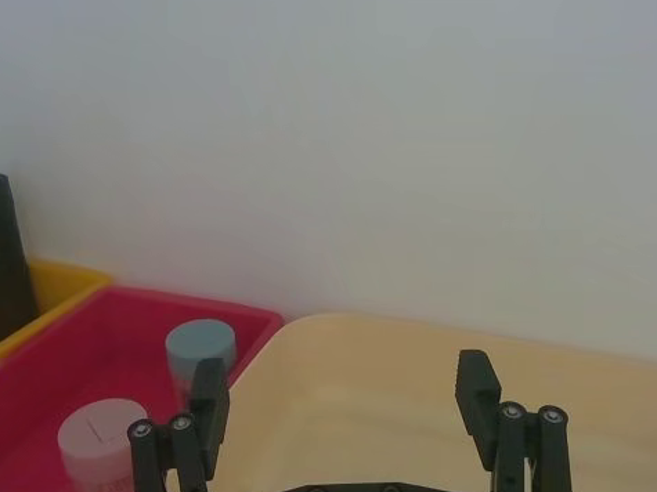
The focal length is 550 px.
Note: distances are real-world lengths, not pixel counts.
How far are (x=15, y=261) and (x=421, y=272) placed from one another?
36.2 cm

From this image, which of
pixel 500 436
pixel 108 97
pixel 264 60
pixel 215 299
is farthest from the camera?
pixel 215 299

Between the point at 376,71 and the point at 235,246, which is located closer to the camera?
the point at 376,71

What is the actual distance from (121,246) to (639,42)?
0.429 meters

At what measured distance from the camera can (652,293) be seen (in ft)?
1.167

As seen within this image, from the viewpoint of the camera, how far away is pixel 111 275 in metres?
0.516

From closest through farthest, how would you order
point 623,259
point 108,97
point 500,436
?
1. point 500,436
2. point 623,259
3. point 108,97

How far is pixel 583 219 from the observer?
352 millimetres

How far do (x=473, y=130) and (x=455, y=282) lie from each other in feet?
0.365

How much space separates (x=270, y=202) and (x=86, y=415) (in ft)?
0.668

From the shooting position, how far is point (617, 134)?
327 millimetres

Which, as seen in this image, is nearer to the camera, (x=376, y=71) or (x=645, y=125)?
(x=645, y=125)

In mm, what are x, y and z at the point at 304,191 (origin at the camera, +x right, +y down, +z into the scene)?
(-18, -41, 416)

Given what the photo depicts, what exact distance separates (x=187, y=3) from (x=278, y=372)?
0.277 meters

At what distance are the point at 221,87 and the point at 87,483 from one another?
280 mm

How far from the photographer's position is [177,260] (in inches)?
19.10

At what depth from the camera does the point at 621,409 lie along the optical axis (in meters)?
0.374

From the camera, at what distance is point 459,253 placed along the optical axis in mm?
391

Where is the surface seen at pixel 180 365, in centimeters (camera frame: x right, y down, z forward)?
(-10.2, 8.2, 36.8)

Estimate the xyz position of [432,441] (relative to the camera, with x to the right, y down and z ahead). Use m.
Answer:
(0.077, 0.146, 0.398)

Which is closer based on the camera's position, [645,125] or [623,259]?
[645,125]

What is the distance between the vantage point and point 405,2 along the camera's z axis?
1.117ft

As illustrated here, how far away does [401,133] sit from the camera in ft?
1.224
